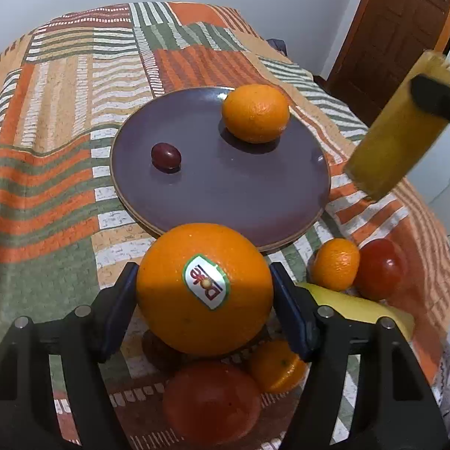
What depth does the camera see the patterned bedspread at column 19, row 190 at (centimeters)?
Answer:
15.6 cm.
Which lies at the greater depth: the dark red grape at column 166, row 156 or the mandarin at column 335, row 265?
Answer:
The dark red grape.
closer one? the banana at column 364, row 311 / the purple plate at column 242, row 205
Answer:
The banana.
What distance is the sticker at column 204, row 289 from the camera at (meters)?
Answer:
0.083 m.
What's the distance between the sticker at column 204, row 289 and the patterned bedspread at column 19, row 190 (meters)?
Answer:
0.189 m.
